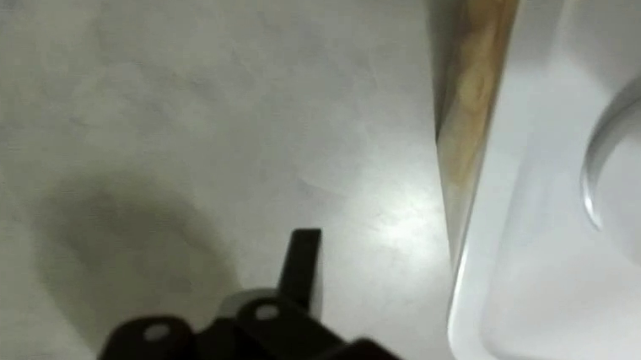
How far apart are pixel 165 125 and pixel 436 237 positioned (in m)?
0.165

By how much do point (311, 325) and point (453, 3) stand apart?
0.232 metres

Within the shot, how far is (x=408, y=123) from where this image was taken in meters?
0.331

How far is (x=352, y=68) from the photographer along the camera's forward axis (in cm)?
32.3

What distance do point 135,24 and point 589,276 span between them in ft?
0.840

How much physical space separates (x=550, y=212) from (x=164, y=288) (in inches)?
11.13

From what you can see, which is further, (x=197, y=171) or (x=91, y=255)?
(x=91, y=255)

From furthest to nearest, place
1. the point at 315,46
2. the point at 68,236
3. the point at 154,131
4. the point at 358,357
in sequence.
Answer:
the point at 68,236 > the point at 154,131 > the point at 315,46 > the point at 358,357

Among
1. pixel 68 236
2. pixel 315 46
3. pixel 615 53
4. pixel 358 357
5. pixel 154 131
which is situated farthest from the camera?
pixel 68 236

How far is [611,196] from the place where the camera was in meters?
0.162

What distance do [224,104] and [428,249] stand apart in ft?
0.468

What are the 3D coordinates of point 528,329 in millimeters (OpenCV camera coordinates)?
(65, 47, 188)

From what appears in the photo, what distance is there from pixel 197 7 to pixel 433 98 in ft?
0.424

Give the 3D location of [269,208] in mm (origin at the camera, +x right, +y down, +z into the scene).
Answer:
(-29, 17, 363)

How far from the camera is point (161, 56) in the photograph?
0.334 metres

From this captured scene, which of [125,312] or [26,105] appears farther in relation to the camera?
[125,312]

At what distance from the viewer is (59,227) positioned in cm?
38.6

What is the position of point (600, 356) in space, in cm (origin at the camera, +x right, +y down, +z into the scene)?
(8.9, 5.6, 18.9)

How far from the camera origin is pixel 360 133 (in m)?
0.337

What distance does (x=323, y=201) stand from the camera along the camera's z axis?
35.6 cm

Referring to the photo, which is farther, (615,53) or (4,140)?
(4,140)

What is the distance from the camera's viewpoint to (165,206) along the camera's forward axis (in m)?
0.371

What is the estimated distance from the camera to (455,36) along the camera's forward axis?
12.14 inches
